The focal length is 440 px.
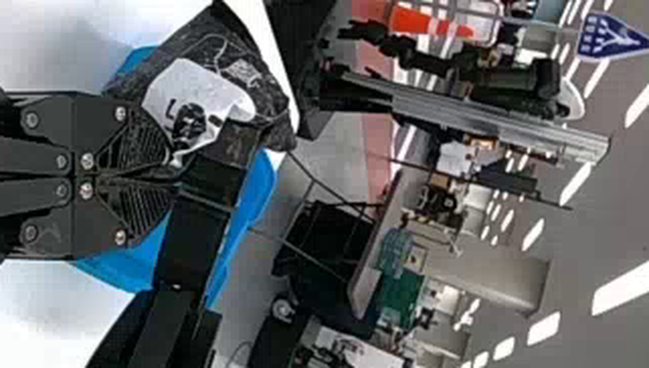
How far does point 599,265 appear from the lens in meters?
4.775

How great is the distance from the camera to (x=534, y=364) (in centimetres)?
568.6

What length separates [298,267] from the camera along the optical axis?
2951 millimetres

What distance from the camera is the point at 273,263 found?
311.5cm

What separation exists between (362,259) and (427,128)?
0.763 metres

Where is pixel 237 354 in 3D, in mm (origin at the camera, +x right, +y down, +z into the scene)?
(-602, 1179, 3014)

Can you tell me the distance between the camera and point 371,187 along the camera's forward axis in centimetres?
570.8

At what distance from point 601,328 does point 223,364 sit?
11.730ft

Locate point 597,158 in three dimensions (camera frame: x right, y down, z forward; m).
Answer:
(1.074, -0.101, 1.742)

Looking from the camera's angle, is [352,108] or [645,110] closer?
[352,108]

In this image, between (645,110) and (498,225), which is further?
(498,225)

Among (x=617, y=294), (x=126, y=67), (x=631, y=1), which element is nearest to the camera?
(x=126, y=67)

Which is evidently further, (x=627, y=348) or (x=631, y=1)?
(x=631, y=1)

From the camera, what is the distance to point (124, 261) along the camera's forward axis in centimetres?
44.3

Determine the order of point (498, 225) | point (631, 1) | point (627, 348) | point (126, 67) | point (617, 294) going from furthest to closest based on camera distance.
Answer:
point (498, 225), point (631, 1), point (617, 294), point (627, 348), point (126, 67)

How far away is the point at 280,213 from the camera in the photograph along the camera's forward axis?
3.077m

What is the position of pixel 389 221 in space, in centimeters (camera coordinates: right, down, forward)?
(38.8, 22.5, 266.7)

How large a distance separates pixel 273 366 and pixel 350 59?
2.194 metres

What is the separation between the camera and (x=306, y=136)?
6.910 feet

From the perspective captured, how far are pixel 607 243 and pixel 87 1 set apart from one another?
5.527 metres

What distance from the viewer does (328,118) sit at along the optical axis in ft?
7.209

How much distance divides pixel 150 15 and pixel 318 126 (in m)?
1.709

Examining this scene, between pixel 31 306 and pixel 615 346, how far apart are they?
457.8cm
